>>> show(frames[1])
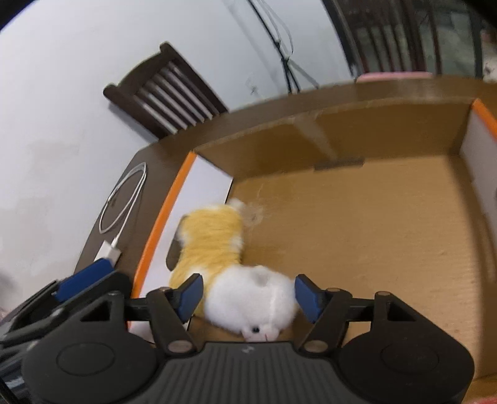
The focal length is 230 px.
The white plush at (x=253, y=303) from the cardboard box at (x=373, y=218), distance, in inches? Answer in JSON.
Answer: {"result_in": 5.2}
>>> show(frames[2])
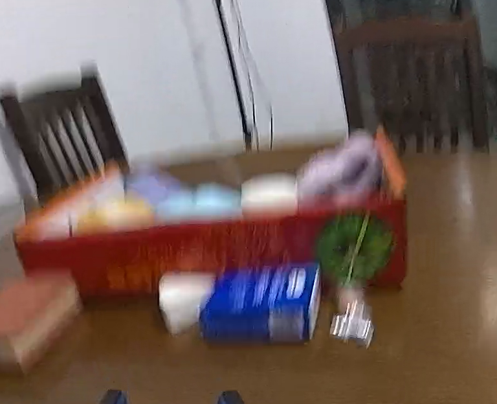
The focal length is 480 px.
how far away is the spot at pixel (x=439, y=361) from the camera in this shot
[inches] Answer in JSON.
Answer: {"result_in": 10.3}
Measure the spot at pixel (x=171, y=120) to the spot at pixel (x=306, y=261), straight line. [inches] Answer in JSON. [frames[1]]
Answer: {"result_in": 28.5}
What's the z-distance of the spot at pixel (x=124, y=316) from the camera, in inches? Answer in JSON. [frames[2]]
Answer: {"result_in": 14.8}
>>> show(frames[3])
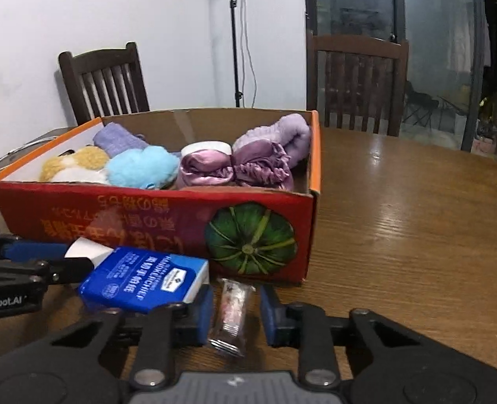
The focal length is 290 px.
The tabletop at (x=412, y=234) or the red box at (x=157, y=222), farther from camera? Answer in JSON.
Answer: {"result": "tabletop"}
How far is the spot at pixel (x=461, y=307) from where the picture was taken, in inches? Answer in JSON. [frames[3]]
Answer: {"result_in": 6.5}
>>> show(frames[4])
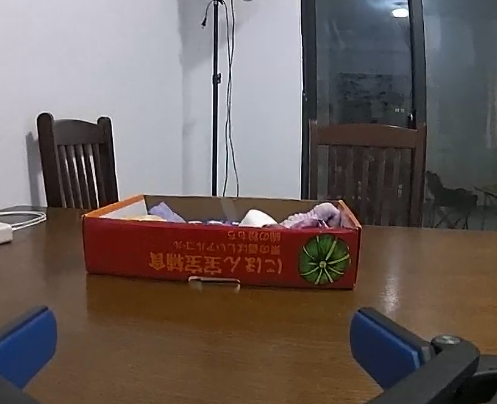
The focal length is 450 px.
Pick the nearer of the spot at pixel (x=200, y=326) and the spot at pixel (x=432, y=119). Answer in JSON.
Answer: {"result": "spot at pixel (x=200, y=326)"}
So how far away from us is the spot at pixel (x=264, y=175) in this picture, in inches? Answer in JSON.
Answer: {"result_in": 89.5}
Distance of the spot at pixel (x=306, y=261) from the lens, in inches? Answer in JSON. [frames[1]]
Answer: {"result_in": 8.1}
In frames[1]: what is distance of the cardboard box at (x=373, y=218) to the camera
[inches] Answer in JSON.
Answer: {"result_in": 7.6}
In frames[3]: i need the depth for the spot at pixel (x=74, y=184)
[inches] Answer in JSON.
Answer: {"result_in": 7.7}
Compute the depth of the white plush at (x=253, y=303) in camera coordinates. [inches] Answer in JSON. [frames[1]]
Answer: {"result_in": 6.1}
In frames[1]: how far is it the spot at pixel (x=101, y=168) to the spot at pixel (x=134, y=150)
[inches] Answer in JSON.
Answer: {"result_in": 5.5}
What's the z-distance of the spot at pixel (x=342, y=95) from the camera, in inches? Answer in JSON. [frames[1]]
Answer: {"result_in": 12.2}
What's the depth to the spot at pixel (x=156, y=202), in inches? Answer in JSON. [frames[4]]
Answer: {"result_in": 29.8}
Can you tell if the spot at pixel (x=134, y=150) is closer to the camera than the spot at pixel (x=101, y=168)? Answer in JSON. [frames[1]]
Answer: {"result": false}
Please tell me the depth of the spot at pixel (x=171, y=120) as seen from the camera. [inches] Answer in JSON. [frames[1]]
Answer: {"result_in": 28.3}
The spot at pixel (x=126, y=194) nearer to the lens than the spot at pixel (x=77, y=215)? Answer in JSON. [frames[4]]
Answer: {"result": false}
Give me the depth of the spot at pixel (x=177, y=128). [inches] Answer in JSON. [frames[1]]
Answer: {"result_in": 29.2}
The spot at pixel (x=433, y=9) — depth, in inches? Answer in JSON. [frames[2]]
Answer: {"result_in": 74.3}
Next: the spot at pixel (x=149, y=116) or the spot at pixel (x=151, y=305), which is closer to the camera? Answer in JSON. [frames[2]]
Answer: {"result": "spot at pixel (x=151, y=305)"}
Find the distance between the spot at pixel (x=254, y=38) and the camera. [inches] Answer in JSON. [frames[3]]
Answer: {"result_in": 64.9}
